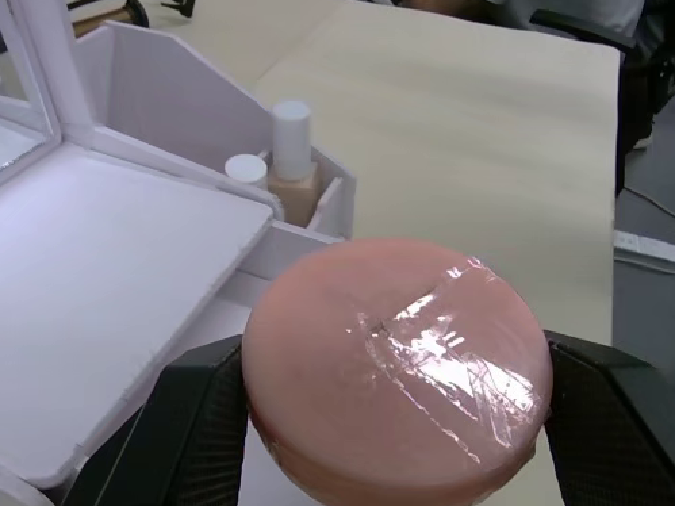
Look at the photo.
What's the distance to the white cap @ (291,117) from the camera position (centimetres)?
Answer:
33 centimetres
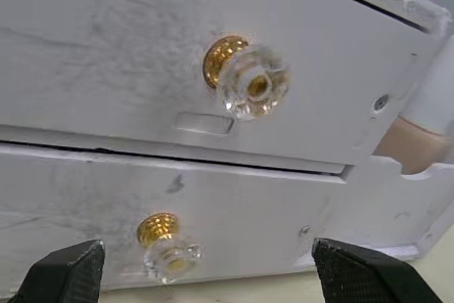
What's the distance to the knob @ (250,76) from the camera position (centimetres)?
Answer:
9 centimetres
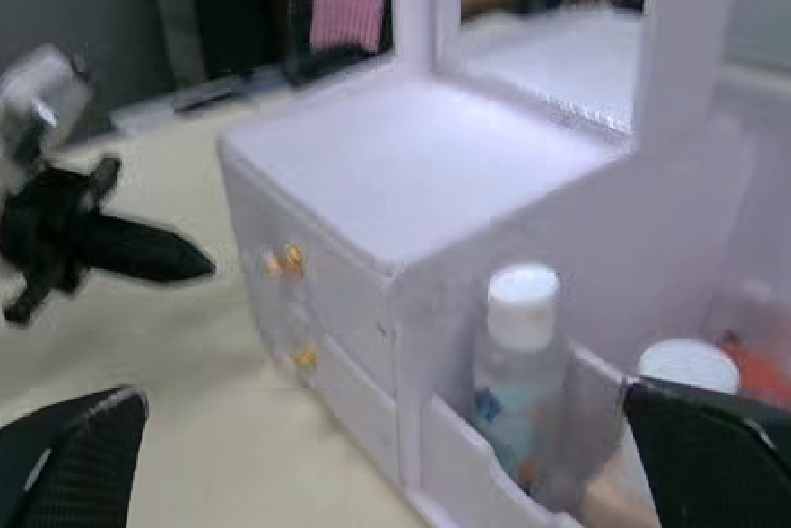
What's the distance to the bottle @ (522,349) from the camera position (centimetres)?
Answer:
23 centimetres
